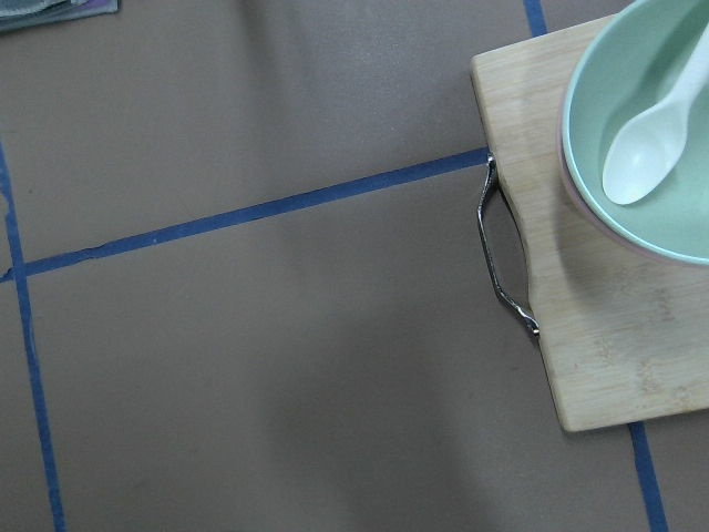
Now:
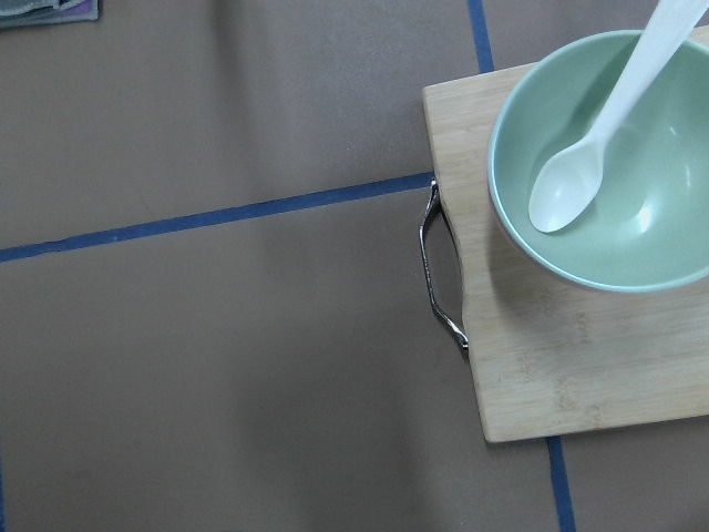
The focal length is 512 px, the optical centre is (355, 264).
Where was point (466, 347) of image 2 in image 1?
[537, 332]
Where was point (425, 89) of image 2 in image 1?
[475, 58]
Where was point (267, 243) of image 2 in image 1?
[314, 235]
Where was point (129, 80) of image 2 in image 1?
[155, 73]
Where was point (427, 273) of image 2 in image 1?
[488, 256]
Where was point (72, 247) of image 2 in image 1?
[111, 253]
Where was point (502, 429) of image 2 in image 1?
[582, 417]
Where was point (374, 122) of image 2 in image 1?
[420, 98]
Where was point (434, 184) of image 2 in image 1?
[491, 160]
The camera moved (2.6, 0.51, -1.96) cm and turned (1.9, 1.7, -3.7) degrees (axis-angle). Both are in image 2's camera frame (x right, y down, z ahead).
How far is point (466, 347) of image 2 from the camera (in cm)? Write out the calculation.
Match in image 1: (537, 332)
Lens distortion: small
Corrected for the turn = (537, 332) rotated by (-1.9, -1.7, 3.7) degrees = (516, 360)
Disparity in x = 516 − 466 = 50 px
Pixels from centre = 516 − 355 = 161 px
Depth = (focal length × move right − pixels from centre × move ahead) ÷ disparity = (512 × 2.6 − 161 × (-1.96)) ÷ 50 = (1331.2 − (-315.56)) ÷ 50 = 1646.76 ÷ 50 = 32.9 cm
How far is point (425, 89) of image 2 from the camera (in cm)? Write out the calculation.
Match in image 1: (475, 58)
Lens distortion: small
Corrected for the turn = (475, 58) rotated by (-1.9, -1.7, 3.7) degrees = (470, 86)
Disparity in x = 470 − 425 = 45 px
Pixels from centre = 470 − 355 = 115 px
Depth = (focal length × move right − pixels from centre × move ahead) ÷ disparity = (512 × 2.6 − 115 × (-1.96)) ÷ 45 = (1331.2 − (-225.4)) ÷ 45 = 1556.6 ÷ 45 = 34.6 cm
